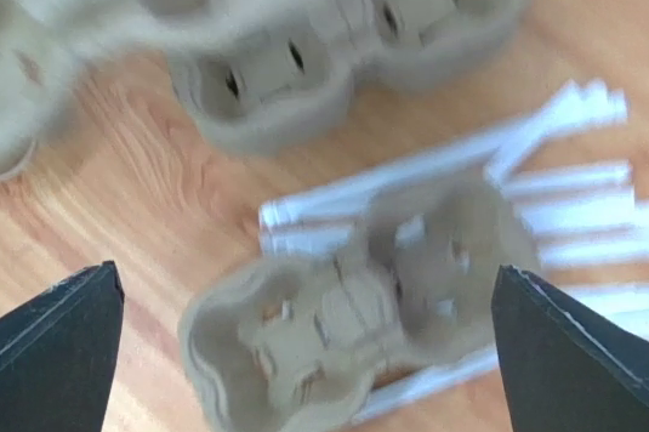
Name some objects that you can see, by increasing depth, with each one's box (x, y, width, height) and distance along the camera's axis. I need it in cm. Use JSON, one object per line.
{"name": "white plastic stick", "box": [352, 345, 147, 80], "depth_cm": 47.9}
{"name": "white plastic stick", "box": [502, 160, 129, 40], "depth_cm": 50.5}
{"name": "white plastic stick", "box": [261, 224, 91, 32], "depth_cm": 50.7}
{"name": "white plastic stick", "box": [260, 83, 366, 145], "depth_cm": 51.3}
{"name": "white plastic stick", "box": [484, 81, 102, 106], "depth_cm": 51.3}

